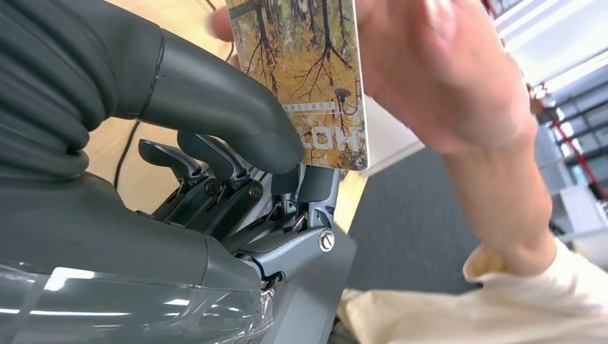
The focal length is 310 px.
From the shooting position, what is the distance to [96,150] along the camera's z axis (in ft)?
1.36

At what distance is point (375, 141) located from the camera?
68.9cm

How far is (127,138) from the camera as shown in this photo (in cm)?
44.7

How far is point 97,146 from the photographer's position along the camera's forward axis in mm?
417

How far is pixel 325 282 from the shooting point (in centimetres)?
57.3

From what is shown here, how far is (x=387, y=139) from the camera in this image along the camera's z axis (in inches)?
26.45

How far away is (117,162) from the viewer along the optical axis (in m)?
0.43

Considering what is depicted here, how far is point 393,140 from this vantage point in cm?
66.7

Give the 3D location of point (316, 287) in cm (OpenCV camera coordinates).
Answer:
(2.4, 20.2, 55.6)

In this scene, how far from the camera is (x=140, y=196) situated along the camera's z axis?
43.1 cm
